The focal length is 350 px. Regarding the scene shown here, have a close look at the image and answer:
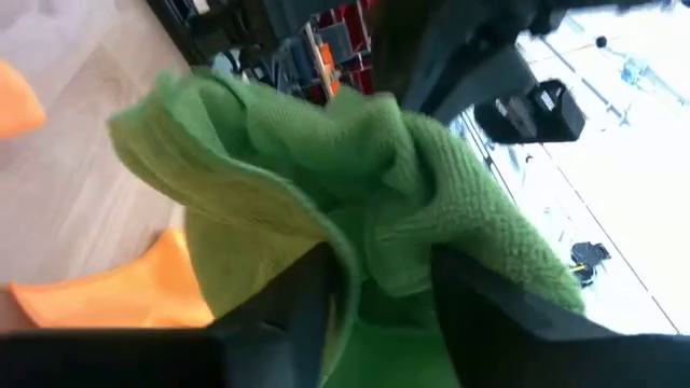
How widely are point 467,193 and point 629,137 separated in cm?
352.9

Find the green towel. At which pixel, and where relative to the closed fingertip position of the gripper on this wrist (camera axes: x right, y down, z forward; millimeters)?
(380,253), offset (-1, -2, -8)

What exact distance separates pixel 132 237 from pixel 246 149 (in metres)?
0.24

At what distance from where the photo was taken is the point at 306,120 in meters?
0.10

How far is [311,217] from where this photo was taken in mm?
103

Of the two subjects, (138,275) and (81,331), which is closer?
(81,331)

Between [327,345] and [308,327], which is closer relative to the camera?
[308,327]

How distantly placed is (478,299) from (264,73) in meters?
2.19

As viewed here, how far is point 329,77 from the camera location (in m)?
2.96

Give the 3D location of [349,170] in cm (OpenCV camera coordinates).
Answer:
(0.1, -0.7, 10.4)

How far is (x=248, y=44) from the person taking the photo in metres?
0.47

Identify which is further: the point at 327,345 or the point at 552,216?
the point at 552,216

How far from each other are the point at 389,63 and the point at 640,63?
357.7cm

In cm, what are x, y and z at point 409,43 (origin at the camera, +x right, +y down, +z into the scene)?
(2.8, -6.8, 15.5)

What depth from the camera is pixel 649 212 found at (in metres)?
2.63

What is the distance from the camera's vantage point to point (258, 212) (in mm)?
111

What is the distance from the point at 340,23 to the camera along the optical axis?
3.57 m

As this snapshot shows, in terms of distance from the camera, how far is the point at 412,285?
0.335 ft
